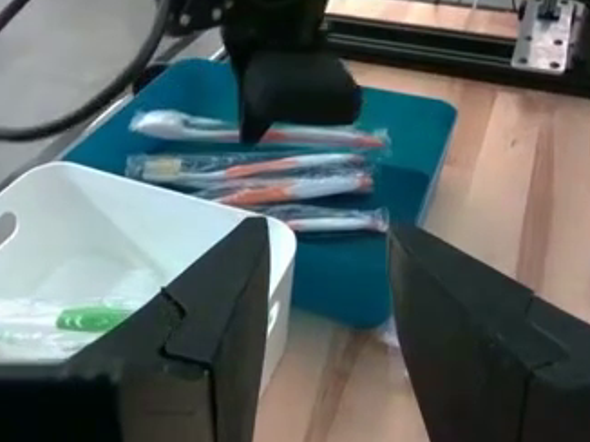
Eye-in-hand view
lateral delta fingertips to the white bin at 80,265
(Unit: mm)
Around 148 millimetres to the left.
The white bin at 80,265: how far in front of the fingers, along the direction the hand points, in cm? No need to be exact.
About 26 centimetres, forward only.
